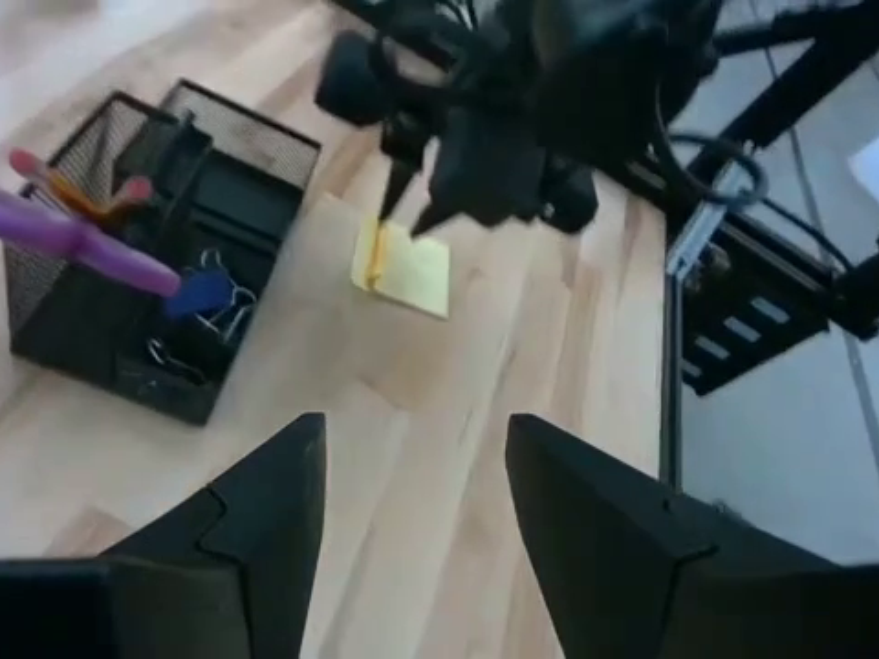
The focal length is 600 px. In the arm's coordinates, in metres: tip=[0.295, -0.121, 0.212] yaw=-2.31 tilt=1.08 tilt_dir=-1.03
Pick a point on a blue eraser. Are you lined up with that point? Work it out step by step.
Blue eraser: pixel (204, 293)
Where the gripper would land if it went straight down: (168, 637)
Offset right in the picture ~ -0.020 m (as if seen from straight overhead; perspective puts the point's pixel right of the landing spot)
Offset up in the picture ~ 0.167 m
Picture right, in the arm's axes = (cos(yaw), sin(yaw)) = (cos(-2.31), sin(-2.31)) = (-0.674, -0.739)
Picture up, in the arm's axes = (-sin(yaw), cos(yaw)) = (0.739, -0.674)
Move = offset right * picture right + offset up * picture up = -0.020 * (-0.674, -0.739) + 0.167 * (0.739, -0.674) = (0.137, -0.098) m
Target = tip + move = (0.295, -0.121) + (0.137, -0.098) = (0.432, -0.219) m
Length of the move = sqrt(0.137**2 + (-0.098)**2) = 0.168 m
Lined up (within 0.02 m)? 0.168 >= 0.02, so no
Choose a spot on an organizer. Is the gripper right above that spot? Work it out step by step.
Organizer: pixel (227, 163)
Where the gripper would land if it went straight down: (168, 637)
Offset right in the picture ~ -0.022 m (as if seen from straight overhead; perspective puts the point's pixel right of the landing spot)
Offset up in the picture ~ 0.298 m
Picture right, in the arm's axes = (cos(yaw), sin(yaw)) = (cos(-2.31), sin(-2.31)) = (-0.674, -0.739)
Picture up, in the arm's axes = (-sin(yaw), cos(yaw)) = (0.739, -0.674)
Move = offset right * picture right + offset up * picture up = -0.022 * (-0.674, -0.739) + 0.298 * (0.739, -0.674) = (0.235, -0.185) m
Target = tip + move = (0.295, -0.121) + (0.235, -0.185) = (0.530, -0.306) m
Length of the move = sqrt(0.235**2 + (-0.185)**2) = 0.299 m
Lined up (within 0.02 m)? 0.299 >= 0.02, so no
